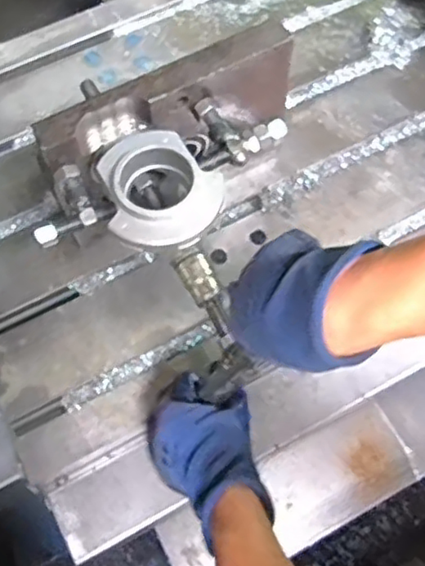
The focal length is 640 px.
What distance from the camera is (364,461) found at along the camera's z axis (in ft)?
2.859

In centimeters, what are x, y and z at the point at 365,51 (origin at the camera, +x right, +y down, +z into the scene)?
(19.9, -30.2, 81.8)

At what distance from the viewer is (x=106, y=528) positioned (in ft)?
2.253

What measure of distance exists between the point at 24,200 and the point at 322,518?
55.6 centimetres

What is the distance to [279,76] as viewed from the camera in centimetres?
60.9

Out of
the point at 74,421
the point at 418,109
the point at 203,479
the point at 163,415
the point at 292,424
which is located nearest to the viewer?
the point at 203,479

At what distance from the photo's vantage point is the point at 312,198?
2.438 ft

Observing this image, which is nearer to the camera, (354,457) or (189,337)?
(189,337)

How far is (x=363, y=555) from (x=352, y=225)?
0.523 meters

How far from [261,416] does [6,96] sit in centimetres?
50.3

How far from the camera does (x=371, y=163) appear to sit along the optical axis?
0.760 m

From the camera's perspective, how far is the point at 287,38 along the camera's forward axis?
57.8 centimetres

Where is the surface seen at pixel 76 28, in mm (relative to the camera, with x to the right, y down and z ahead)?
(-183, -343, 825)

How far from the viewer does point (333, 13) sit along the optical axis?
85.1 cm

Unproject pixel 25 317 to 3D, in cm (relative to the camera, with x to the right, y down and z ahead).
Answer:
(-20.1, 3.5, 68.4)

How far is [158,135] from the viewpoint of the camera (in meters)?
0.553

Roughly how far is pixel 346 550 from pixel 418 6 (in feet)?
2.557

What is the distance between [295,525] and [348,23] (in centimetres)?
66.3

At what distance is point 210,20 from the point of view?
0.840 metres

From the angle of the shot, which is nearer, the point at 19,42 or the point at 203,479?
the point at 203,479

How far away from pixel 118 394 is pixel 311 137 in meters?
0.380

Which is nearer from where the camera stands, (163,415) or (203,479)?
(203,479)

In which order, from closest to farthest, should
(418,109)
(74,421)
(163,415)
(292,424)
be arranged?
(163,415) < (74,421) < (292,424) < (418,109)
